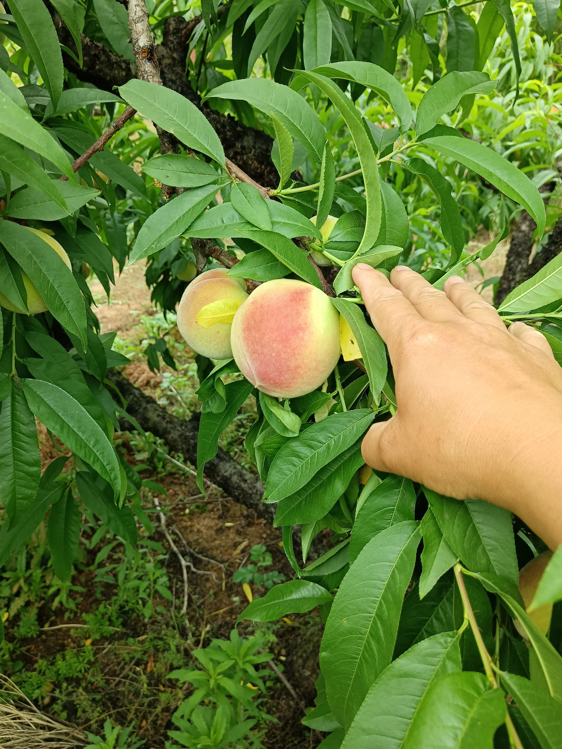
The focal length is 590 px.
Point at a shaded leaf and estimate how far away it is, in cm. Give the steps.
Pixel: (366, 619)
Endpoints: (335, 714), (399, 523)
Apparent size = √((399 - 335)² + (714 - 523)²) = 201 px
Physical size ≈ 10.3 cm
Distance = focal length × physical size / apparent size = 590 × 10.3 / 201 = 30.2 cm
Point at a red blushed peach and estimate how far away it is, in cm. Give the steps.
Pixel: (286, 337)
Endpoints: (283, 397), (288, 279)
Apparent size = √((288 - 283)² + (397 - 279)²) = 118 px
Physical size ≈ 6.7 cm
Distance = focal length × physical size / apparent size = 590 × 6.7 / 118 = 33.5 cm
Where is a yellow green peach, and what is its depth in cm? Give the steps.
Pixel: (200, 299)
Endpoints: (203, 355), (214, 270)
Apparent size = √((214 - 203)² + (355 - 270)²) = 86 px
Physical size ≈ 5.7 cm
Distance = focal length × physical size / apparent size = 590 × 5.7 / 86 = 39.1 cm
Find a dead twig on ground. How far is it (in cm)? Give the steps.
Pixel: (177, 553)
Endpoints: (154, 496), (187, 627)
Apparent size = √((187 - 154)² + (627 - 496)²) = 135 px
Physical size ≈ 23.6 cm
Distance = focal length × physical size / apparent size = 590 × 23.6 / 135 = 103.1 cm
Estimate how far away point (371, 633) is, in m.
0.296
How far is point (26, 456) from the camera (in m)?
0.396
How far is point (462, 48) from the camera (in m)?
0.536
